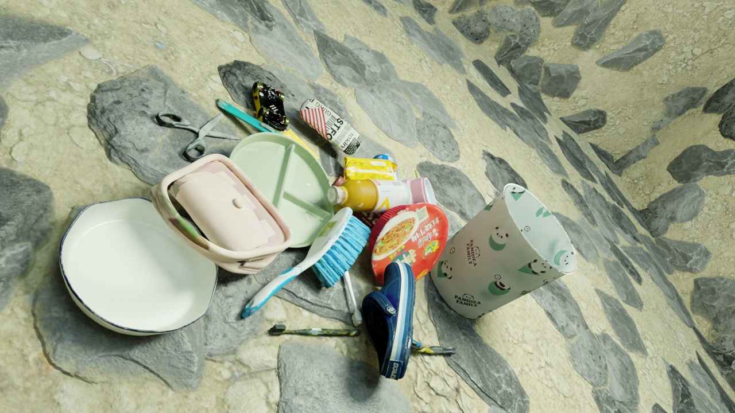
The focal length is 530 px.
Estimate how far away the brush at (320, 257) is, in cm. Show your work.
Edges: (351, 209), (244, 318)
Physical size parallel to the image plane: about 26.3 cm
Size in the image = sqrt((351 - 244)^2 + (318 - 209)^2) = 153 px
Distance = focal length * physical size / size in the image = 530 * 26.3 / 153 = 91.1 cm
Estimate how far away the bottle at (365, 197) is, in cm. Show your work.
Edges: (327, 195), (412, 195)
Physical size parallel to the image plane: about 16.9 cm
Size in the image = 412 - 327 = 85 px
Distance = focal length * physical size / size in the image = 530 * 16.9 / 85 = 105.4 cm
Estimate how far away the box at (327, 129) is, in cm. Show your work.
Edges: (301, 104), (359, 146)
Physical size parallel to the image plane: about 16.6 cm
Size in the image = sqrt((359 - 301)^2 + (146 - 104)^2) = 72 px
Distance = focal length * physical size / size in the image = 530 * 16.6 / 72 = 122.2 cm
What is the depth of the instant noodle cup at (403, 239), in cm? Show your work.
Edges: (415, 203), (416, 280)
Physical size parallel to the image plane: about 15.6 cm
Size in the image = sqrt((416 - 415)^2 + (280 - 203)^2) = 77 px
Distance = focal length * physical size / size in the image = 530 * 15.6 / 77 = 107.4 cm
